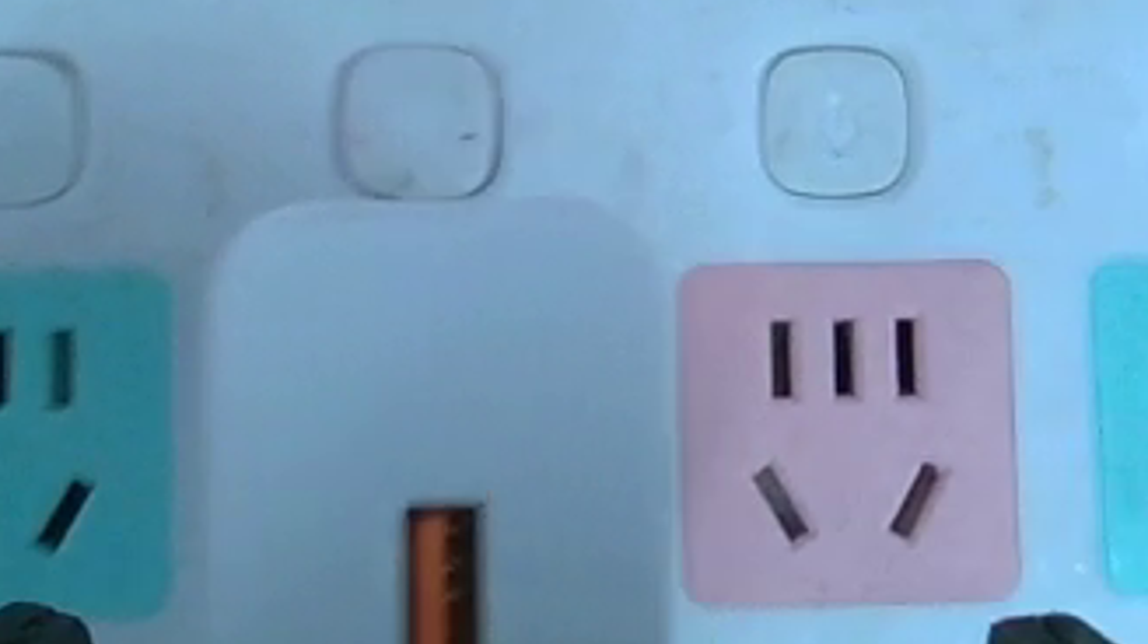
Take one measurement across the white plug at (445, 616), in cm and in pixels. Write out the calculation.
Physical size ≈ 2.8 cm
Endpoints: (211, 616), (666, 616)
Apparent size = 666 - 211 = 455 px
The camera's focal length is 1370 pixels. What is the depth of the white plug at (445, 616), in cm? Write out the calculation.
Depth = focal length * physical size / apparent size = 1370 * 2.8 / 455 = 8.4 cm
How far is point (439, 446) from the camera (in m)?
0.08
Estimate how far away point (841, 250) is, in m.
0.14
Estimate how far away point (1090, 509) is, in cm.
13.6
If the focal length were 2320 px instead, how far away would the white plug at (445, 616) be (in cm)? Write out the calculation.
Depth = focal length * physical size / apparent size = 2320 * 2.8 / 455 = 14.3 cm
